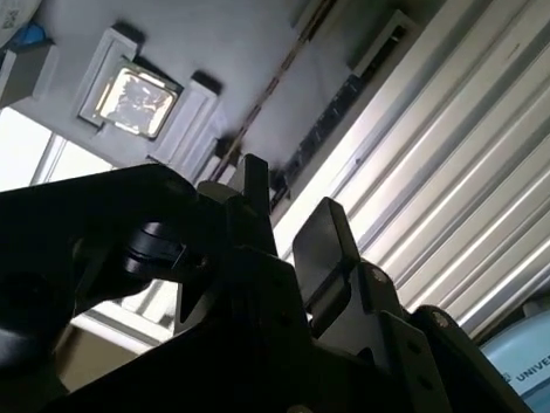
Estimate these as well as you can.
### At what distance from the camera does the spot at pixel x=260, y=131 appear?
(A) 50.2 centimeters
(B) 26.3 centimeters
(B)

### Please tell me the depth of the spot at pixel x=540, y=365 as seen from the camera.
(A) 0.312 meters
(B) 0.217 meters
(A)

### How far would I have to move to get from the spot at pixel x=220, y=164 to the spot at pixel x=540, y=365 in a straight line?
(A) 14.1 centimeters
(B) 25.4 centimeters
(B)

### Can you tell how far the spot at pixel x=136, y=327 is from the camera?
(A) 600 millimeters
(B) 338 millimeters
(B)

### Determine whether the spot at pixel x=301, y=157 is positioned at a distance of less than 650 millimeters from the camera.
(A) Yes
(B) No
(A)

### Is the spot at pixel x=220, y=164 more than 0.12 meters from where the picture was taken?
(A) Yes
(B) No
(A)

